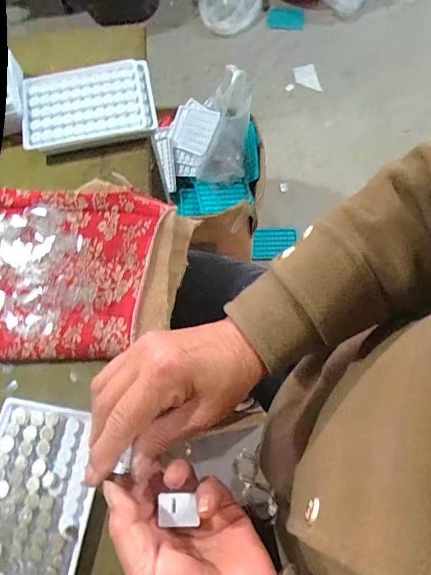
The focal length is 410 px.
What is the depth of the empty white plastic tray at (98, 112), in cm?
44.6
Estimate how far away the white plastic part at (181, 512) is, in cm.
26.5
